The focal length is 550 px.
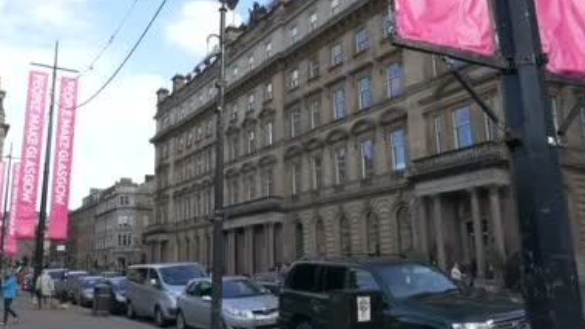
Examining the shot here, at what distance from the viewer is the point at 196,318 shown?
14.3 m

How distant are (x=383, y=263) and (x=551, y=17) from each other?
5139 mm

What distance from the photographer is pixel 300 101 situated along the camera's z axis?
4103cm

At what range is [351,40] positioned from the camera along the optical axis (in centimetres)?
3657

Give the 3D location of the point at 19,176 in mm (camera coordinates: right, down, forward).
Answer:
(-12055, 547, 24250)

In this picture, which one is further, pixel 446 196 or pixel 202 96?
pixel 202 96

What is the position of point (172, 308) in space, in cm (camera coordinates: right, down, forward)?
(-347, 413, 1587)

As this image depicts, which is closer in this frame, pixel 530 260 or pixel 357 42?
pixel 530 260

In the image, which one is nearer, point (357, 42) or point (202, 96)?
point (357, 42)

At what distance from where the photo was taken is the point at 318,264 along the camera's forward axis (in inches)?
389

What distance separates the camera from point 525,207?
13.9 ft

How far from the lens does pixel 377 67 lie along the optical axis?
34.1 metres

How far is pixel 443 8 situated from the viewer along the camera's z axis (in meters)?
4.73

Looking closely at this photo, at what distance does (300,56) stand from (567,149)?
2113cm

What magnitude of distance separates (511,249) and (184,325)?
1620 centimetres

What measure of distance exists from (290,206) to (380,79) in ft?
38.3

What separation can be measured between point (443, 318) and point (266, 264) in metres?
35.5

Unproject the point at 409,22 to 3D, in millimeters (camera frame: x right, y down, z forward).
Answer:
(961, -1165, 4567)

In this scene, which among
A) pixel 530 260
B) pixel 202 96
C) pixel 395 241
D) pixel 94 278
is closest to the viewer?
pixel 530 260

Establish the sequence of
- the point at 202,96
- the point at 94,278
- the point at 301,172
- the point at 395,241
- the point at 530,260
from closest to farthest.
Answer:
the point at 530,260
the point at 94,278
the point at 395,241
the point at 301,172
the point at 202,96

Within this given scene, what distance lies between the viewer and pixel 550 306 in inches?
158

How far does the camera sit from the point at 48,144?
24.0 metres

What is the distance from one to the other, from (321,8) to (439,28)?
36.4 metres
